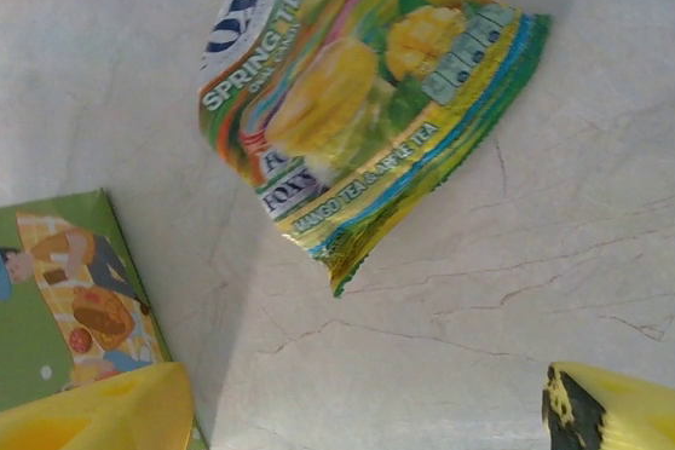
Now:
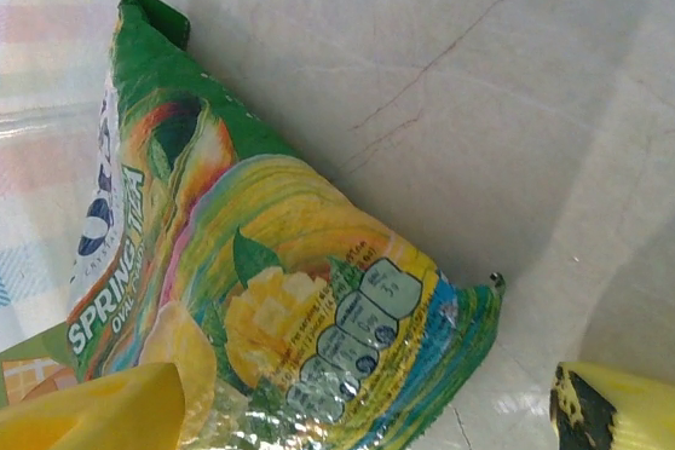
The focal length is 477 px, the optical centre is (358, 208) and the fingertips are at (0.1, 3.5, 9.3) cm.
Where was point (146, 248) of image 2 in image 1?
[305, 22]
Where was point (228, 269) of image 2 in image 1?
[393, 9]
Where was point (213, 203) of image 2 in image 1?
out of view
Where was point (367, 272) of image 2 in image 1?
[483, 6]
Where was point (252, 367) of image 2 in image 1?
[402, 64]
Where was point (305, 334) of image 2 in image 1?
[444, 39]
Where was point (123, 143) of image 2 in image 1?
out of view
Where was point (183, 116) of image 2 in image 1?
out of view
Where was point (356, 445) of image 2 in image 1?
[447, 137]
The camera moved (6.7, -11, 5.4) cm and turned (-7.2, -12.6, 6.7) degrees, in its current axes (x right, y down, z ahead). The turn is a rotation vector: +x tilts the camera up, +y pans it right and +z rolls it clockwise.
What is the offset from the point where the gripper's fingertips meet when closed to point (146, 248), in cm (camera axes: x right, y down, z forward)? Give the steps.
Match in image 1: (305, 22)
Lens distortion: small
With the camera's turn undone = (305, 22) rotated by (7.2, 12.6, -6.7) degrees = (384, -48)
Parallax in y = -48 - 248 = -296 px
Pixels from centre = -48 - 208 = -256 px
Depth = (focal length * move down - pixels from centre * move ahead) / parallax = (477 * (-11) - (-256) * 5.4) / (-296) = (-5247 - (-1382.4)) / (-296) = -3864.6 / (-296) = 13.1 cm
Right of the camera = (x - centre x) * depth / focal length = (146 - 358) * 13.1 / 477 = -5.8 cm
Down from the camera = (y - centre y) * depth / focal length = (248 - 208) * 13.1 / 477 = 1.1 cm
From the fingertips = (right, down, depth) - fingertips = (-5.8, 1.1, 13.1) - (0.1, 3.5, 9.3) = (-5.9, -2.4, 3.8) cm
Would closing now pinch that exact spot? no
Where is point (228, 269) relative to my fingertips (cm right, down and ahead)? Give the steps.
Match in image 1: (393, 9)
Lens distortion: small
With the camera's turn undone = (393, 9) rotated by (7.2, 12.6, -6.7) degrees = (478, -85)
Parallax in y = -85 - 269 = -354 px
Pixels from centre = -85 - 208 = -293 px
Depth = (focal length * move down - pixels from centre * move ahead) / parallax = (477 * (-11) - (-293) * 5.4) / (-354) = (-5247 - (-1582.2)) / (-354) = -3664.8 / (-354) = 10.4 cm
Right of the camera = (x - centre x) * depth / focal length = (228 - 358) * 10.4 / 477 = -2.8 cm
Down from the camera = (y - centre y) * depth / focal length = (269 - 208) * 10.4 / 477 = 1.3 cm
From the fingertips = (right, down, depth) - fingertips = (-2.8, 1.3, 10.4) - (0.1, 3.5, 9.3) = (-2.9, -2.2, 1.1) cm
Would closing now pinch that exact spot? no
